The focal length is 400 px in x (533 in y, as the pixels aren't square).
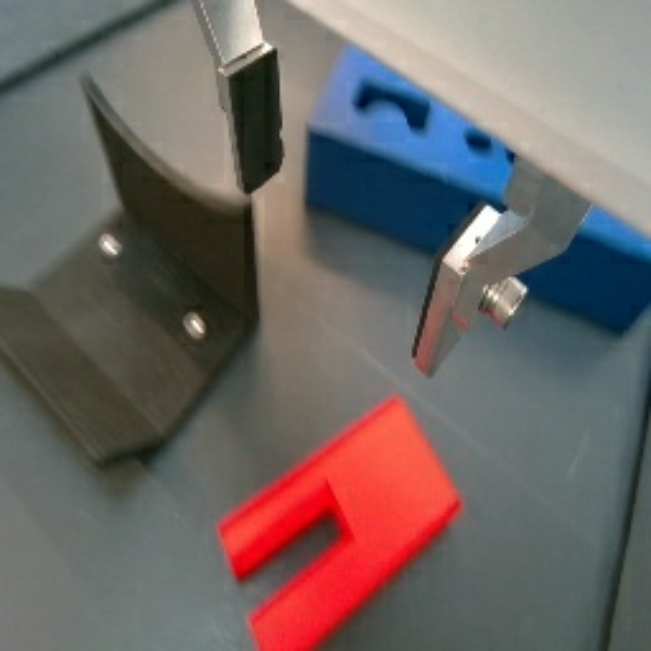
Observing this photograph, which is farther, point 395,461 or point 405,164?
point 405,164

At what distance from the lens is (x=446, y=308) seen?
119mm

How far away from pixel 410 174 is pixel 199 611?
21.2 cm

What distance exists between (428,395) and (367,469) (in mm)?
62

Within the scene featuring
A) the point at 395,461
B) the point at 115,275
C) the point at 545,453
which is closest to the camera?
the point at 395,461

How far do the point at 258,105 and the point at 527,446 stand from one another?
0.631 ft

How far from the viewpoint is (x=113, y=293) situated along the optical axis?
0.238m

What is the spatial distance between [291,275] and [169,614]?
0.516ft

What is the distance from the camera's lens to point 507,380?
0.779ft

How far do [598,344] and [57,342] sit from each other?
0.324 meters

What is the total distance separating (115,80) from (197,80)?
0.070 metres

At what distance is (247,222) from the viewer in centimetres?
19.2

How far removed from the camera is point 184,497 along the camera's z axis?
195 millimetres

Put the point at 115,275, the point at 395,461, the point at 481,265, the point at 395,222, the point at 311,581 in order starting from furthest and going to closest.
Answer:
the point at 395,222 > the point at 115,275 > the point at 395,461 > the point at 311,581 > the point at 481,265

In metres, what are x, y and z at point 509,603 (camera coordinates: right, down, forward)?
(0.089, 0.097, 0.183)

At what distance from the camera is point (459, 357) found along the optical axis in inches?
9.54

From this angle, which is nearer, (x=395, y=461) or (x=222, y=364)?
(x=395, y=461)

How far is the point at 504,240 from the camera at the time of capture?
101 mm

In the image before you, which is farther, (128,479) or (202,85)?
(202,85)

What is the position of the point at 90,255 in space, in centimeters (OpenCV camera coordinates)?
(-14.5, -3.3, 25.0)

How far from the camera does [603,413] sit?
23.2 centimetres

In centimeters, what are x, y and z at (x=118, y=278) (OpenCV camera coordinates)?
(-12.3, -2.2, 24.3)

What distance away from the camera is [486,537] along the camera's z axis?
0.196 m
